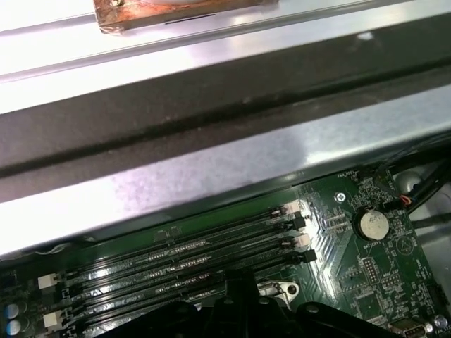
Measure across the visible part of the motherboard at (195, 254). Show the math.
Physical size ≈ 24.2 cm
Opposite edges: (56, 254), (423, 254)
Apparent size = 423 − 56 = 367 px
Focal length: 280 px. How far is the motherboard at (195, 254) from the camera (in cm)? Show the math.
Depth = focal length × physical size ÷ apparent size = 280 × 24.2 ÷ 367 = 18.5 cm
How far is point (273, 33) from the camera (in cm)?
24.5
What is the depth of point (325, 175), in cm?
19.4
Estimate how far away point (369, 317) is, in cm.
17.8
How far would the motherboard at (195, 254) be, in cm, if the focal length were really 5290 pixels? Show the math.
Depth = focal length × physical size ÷ apparent size = 5290 × 24.2 ÷ 367 = 348.8 cm
